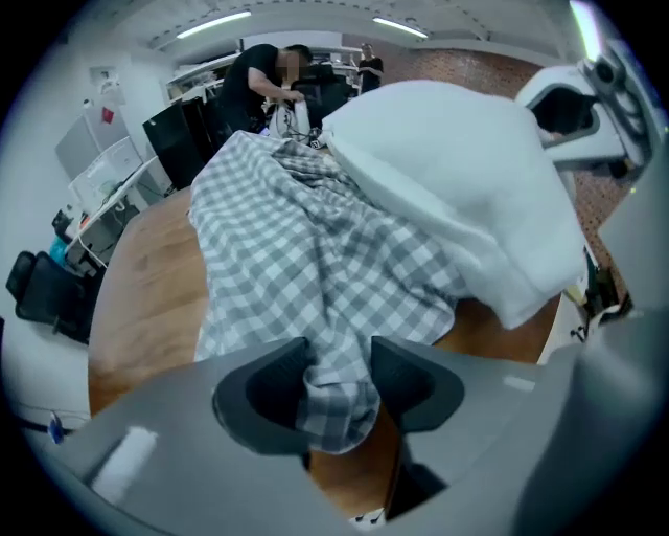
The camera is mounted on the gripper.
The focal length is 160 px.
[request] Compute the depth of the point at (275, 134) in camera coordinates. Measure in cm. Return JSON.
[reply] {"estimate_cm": 89.7}
